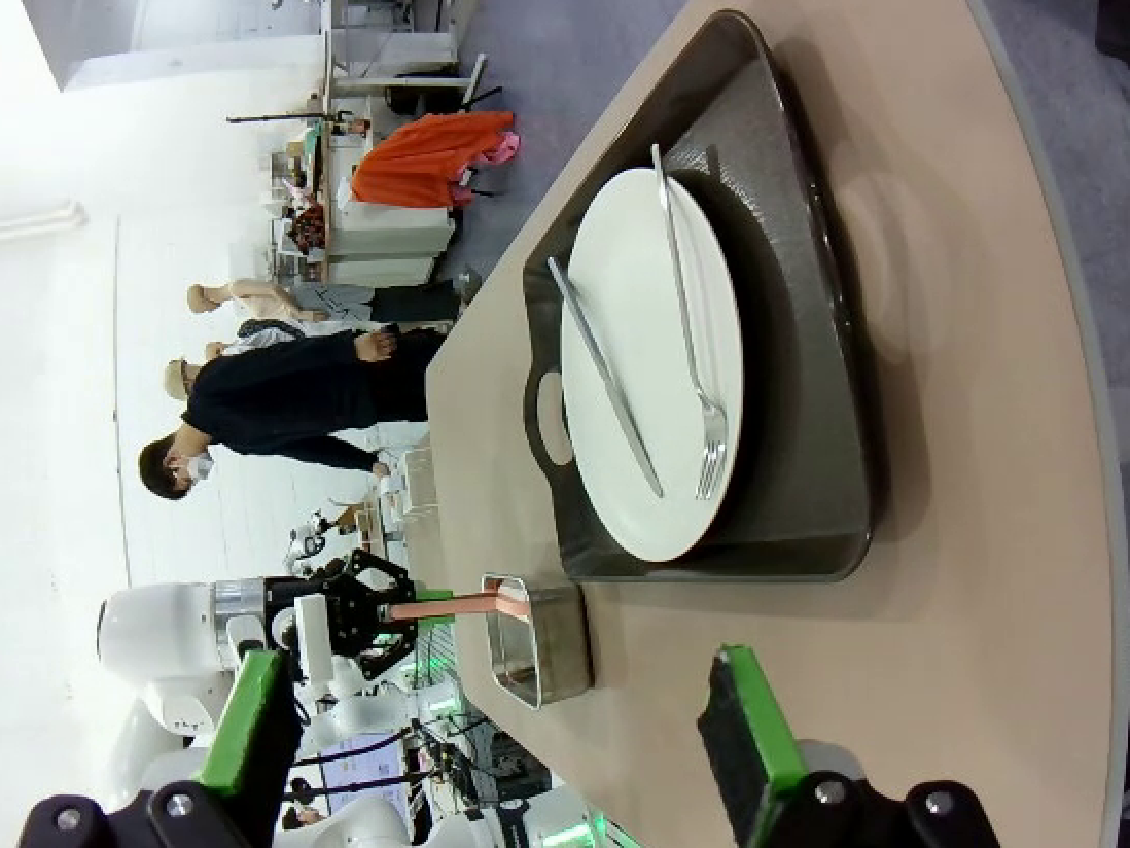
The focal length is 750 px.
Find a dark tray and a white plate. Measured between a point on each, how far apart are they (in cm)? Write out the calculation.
Dark tray: pixel (793, 519), depth: about 37.6 cm
White plate: pixel (620, 270), depth: about 51.1 cm
Difference across the image: about 18.3 cm
Depth difference = 51.1 - 37.6 = 13.5 cm
Distance = sqrt(difference across the image^2 + depth difference^2) = sqrt(18.3^2 + 13.5^2) = 22.7 cm
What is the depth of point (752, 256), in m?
0.385
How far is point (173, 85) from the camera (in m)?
3.365
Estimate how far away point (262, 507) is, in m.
4.403
